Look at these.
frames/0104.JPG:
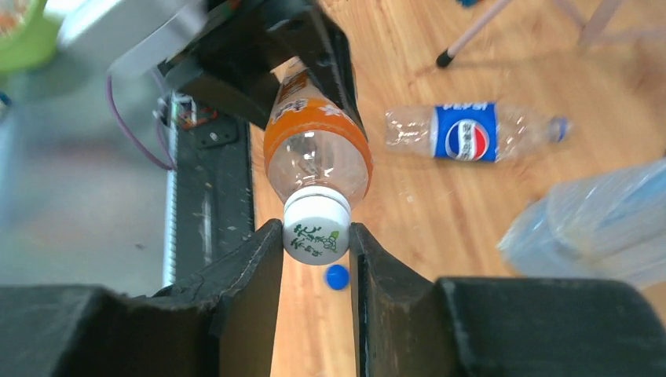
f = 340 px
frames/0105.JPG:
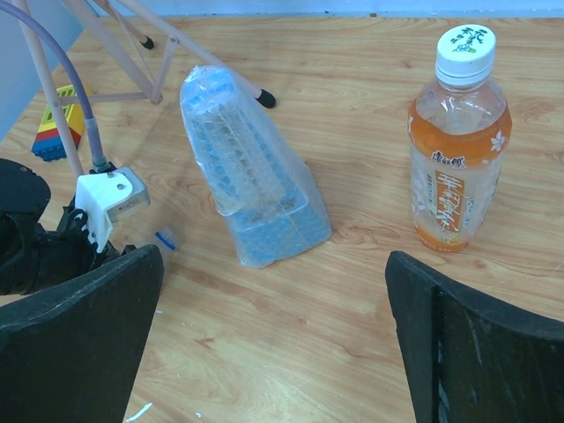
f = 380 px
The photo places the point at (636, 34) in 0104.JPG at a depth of 0.47 m.
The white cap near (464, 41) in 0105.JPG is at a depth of 0.20 m.
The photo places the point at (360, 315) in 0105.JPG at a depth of 0.37 m.
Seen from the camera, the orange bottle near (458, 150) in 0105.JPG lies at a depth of 0.24 m.
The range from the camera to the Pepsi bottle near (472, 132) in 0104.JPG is 0.42 m.
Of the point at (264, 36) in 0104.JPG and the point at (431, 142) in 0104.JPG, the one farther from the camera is the point at (431, 142) in 0104.JPG.
